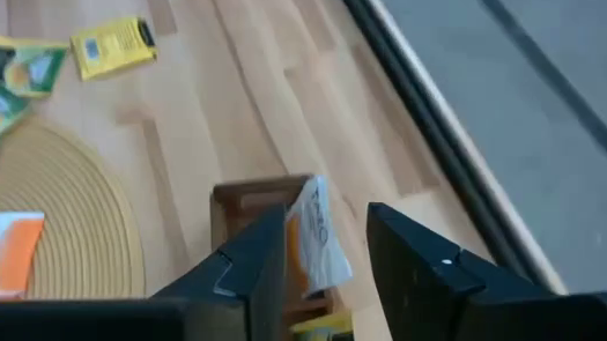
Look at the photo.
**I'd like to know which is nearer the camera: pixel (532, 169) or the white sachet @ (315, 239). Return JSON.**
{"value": "white sachet @ (315, 239)"}

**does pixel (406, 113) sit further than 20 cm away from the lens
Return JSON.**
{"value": true}

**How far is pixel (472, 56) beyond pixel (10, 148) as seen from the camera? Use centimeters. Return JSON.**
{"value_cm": 118.8}

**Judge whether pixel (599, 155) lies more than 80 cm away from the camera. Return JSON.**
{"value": true}

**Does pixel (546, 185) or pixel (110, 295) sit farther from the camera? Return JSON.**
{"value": "pixel (546, 185)"}

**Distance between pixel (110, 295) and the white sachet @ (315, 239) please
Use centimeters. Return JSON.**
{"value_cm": 16.2}

